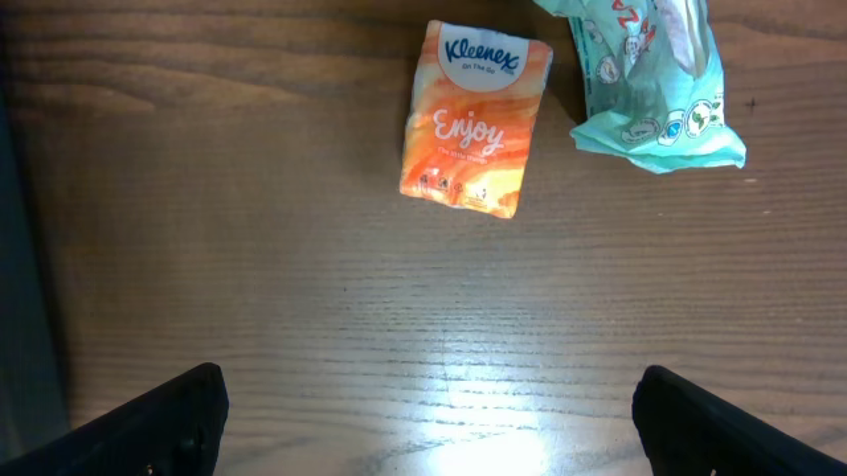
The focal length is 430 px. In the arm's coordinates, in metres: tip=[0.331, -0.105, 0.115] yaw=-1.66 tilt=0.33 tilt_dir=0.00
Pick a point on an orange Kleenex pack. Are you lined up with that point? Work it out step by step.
Orange Kleenex pack: pixel (477, 120)
Where the gripper would land: (433, 274)
Gap right in the picture ≈ 0.018 m
Gap up in the picture ≈ 0.071 m
Picture right, in the arm's axes = (cos(yaw), sin(yaw)) = (cos(-1.66), sin(-1.66)) = (-0.089, -0.996)
Picture up, in the arm's axes = (-sin(yaw), cos(yaw)) = (0.996, -0.089)
Move = gap right · picture right + gap up · picture up = 0.018 · (-0.089, -0.996) + 0.071 · (0.996, -0.089) = (0.069, -0.024) m
New position = tip + move = (0.331, -0.105) + (0.069, -0.024) = (0.400, -0.129) m
Length of the move = √(0.069² + (-0.024)²) = 0.073 m
Lined up (within 0.02 m)? 0.073 ≥ 0.02, so no
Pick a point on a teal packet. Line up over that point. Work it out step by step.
Teal packet: pixel (655, 79)
Where the gripper would land: (433, 274)
Gap right in the picture ≈ 0.082 m
Gap up in the picture ≈ 0.085 m
Picture right, in the arm's axes = (cos(yaw), sin(yaw)) = (cos(-1.66), sin(-1.66)) = (-0.089, -0.996)
Picture up, in the arm's axes = (-sin(yaw), cos(yaw)) = (0.996, -0.089)
Move = gap right · picture right + gap up · picture up = 0.082 · (-0.089, -0.996) + 0.085 · (0.996, -0.089) = (0.077, -0.089) m
New position = tip + move = (0.331, -0.105) + (0.077, -0.089) = (0.408, -0.194) m
Length of the move = √(0.077² + (-0.089)²) = 0.118 m
Lined up already (within 0.02 m)? 0.118 ≥ 0.02, so no
